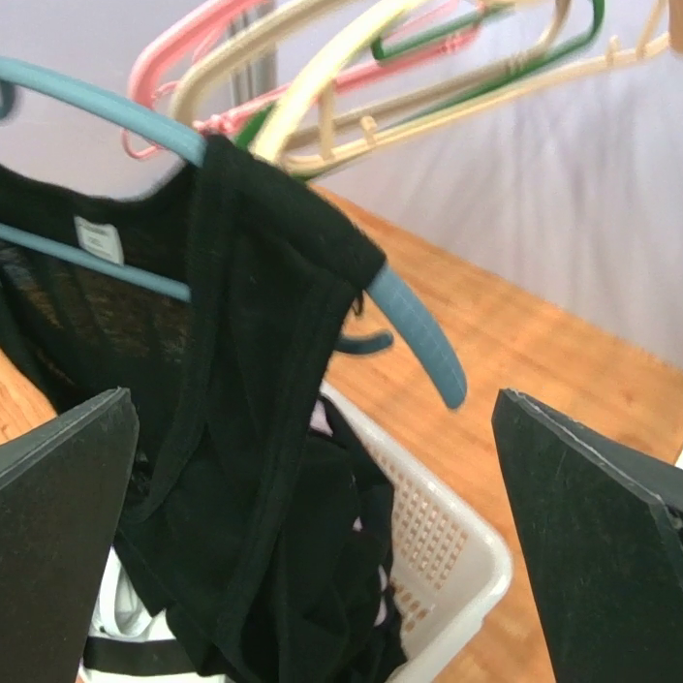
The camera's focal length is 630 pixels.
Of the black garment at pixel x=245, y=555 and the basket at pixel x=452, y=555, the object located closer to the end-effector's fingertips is the black garment.
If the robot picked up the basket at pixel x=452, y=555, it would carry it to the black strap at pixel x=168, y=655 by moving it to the left in the frame.
